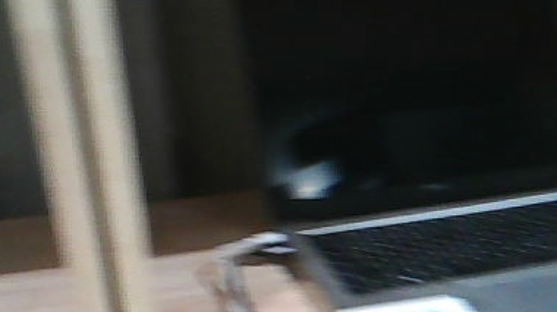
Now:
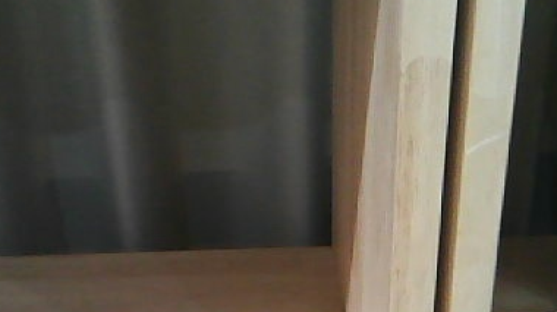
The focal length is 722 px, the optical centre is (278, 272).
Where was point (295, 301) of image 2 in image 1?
[45, 254]
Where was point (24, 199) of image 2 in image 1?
out of view
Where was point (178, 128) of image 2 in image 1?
out of view
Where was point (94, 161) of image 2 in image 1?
out of view
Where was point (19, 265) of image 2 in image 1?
out of view
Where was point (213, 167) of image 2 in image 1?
out of view
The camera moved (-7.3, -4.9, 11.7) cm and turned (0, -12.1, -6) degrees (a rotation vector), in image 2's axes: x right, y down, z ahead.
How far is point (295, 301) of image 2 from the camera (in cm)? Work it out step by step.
Same point in image 1: (45, 254)
Lens distortion: small
Corrected for the turn = (45, 254) rotated by (0, 12.1, 6) degrees = (208, 239)
Disparity in x = 208 - 295 = -87 px
Pixels from centre = 208 - 278 = -70 px
Depth = (focal length · move right - pixels from centre · move ahead) / disparity = (722 · (-7.3) - (-70) · 11.7) / (-87) = (-5270.6 - (-819)) / (-87) = -4451.6 / (-87) = 51.2 cm
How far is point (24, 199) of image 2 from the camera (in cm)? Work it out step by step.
Same point in image 1: out of view, so can't triangulate
Depth ≈ 65.3 cm
